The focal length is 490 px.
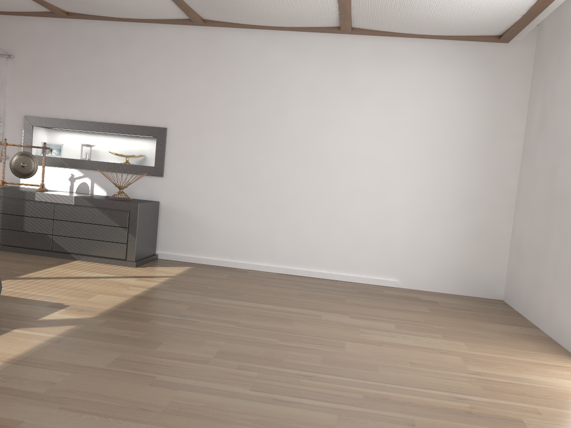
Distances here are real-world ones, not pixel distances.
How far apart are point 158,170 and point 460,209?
306cm

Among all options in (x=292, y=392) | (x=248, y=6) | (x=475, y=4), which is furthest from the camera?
(x=248, y=6)

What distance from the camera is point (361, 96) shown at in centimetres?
484

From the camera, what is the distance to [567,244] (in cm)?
350

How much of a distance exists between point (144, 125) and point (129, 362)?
10.7ft

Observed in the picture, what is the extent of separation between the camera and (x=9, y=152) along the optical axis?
5.38m

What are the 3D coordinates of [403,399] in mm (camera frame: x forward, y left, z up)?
(2296, -550, -863)

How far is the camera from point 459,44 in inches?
184

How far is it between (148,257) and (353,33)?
293 cm

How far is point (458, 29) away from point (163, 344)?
11.2ft

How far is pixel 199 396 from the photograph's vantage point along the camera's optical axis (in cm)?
213

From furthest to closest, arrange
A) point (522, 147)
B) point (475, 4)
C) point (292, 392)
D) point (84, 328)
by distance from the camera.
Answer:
point (522, 147)
point (475, 4)
point (84, 328)
point (292, 392)

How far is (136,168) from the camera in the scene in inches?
204

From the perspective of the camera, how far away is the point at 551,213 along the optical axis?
3.83m

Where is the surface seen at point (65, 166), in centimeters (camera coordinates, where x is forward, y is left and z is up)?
(528, 235, 50)

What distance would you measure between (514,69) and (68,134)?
15.4 feet

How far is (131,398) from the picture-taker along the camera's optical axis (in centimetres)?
205

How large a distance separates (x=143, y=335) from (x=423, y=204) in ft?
9.97

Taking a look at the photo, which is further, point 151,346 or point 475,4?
point 475,4

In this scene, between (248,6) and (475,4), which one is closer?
(475,4)

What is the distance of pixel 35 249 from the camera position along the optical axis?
479cm

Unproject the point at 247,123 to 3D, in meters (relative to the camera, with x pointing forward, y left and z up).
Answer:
(5.00, 0.39, 0.92)
